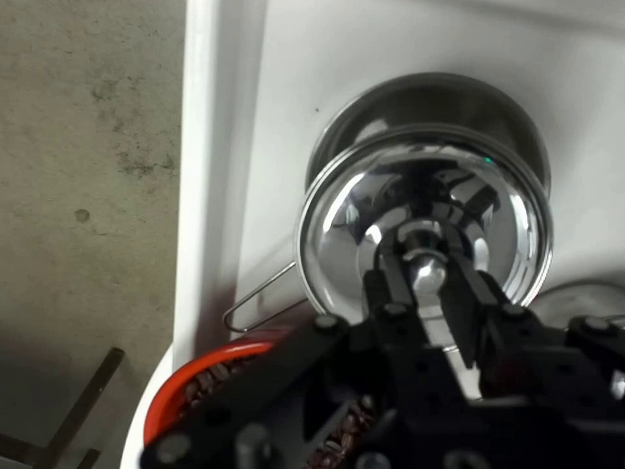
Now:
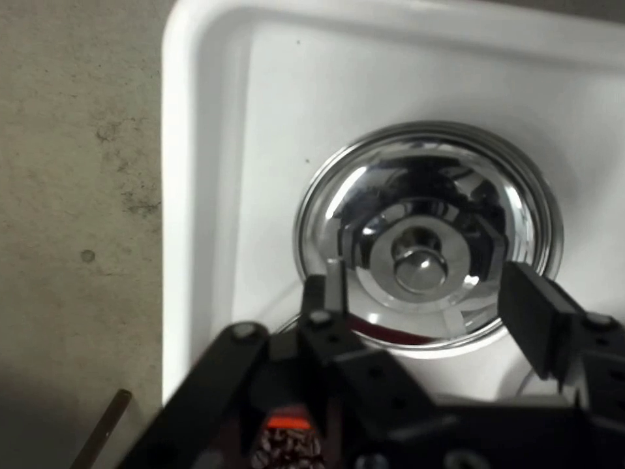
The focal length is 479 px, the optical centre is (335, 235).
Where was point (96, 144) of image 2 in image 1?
[92, 103]
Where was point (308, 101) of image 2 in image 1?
[321, 51]
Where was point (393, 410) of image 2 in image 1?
on the gripper
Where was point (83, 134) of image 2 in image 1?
[79, 92]
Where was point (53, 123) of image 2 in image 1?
[48, 79]
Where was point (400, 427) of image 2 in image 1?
on the gripper
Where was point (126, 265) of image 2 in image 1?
[120, 225]
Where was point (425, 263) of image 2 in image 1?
moved
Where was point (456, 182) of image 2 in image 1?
moved
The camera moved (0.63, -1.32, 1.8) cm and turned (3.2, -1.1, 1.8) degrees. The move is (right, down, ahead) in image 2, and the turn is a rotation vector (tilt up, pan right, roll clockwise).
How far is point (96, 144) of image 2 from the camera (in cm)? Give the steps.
Match in image 1: (92, 103)
Lens distortion: small
Without the rotation = (92, 103) rotated by (-3.2, 1.1, -1.8) degrees = (103, 140)
Parallax in x = 103 - 96 = 7 px, too small to triangulate
Depth by eye: about 100.8 cm
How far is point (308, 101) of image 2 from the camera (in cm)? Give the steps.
Match in image 1: (321, 51)
Lens distortion: small
Without the rotation = (321, 51) rotated by (-3.2, 1.1, -1.8) degrees = (325, 82)
Parallax in y = 82 - 101 = -19 px
Pixels from centre = 82 - 235 = -153 px
Depth = (focal length * move down - pixels from centre * move ahead) / parallax = (479 * (-1.32) - (-153) * 1.8) / (-19) = (-632.28 - (-275.4)) / (-19) = -356.88 / (-19) = 18.8 cm
